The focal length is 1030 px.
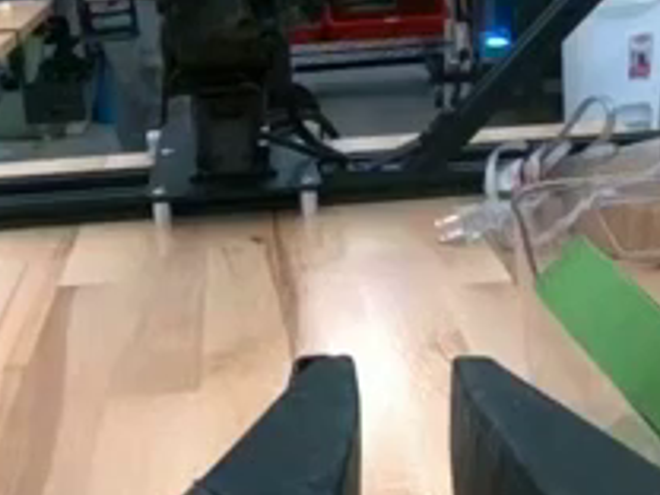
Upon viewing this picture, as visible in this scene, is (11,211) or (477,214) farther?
(11,211)

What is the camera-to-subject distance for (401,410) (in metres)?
0.48

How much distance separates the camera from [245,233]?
72.1cm

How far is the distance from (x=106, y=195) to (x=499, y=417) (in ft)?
2.31

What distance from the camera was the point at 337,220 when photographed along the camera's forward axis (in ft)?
2.43

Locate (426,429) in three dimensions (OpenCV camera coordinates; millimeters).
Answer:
(44, 83, 469)

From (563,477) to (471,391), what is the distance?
20 millimetres

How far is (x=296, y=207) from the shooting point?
0.77 m

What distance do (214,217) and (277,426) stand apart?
67.0 cm

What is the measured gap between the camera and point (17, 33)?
209.2 cm

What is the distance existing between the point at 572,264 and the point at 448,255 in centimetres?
30.7

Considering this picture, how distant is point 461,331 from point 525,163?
0.672ft

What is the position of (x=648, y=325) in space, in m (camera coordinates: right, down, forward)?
(0.098, 0.024, 0.318)

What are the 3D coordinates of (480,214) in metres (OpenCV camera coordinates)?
(0.102, -0.023, 0.697)

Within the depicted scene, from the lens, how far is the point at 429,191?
783mm

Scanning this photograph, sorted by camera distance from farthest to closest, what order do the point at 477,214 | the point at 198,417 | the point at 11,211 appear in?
the point at 11,211, the point at 477,214, the point at 198,417

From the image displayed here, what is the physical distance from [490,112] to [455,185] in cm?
6.1

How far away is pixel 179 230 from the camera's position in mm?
734

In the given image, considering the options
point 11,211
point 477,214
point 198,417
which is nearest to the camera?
point 198,417

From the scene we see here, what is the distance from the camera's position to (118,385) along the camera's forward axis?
52.2 cm

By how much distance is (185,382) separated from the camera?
0.52 metres
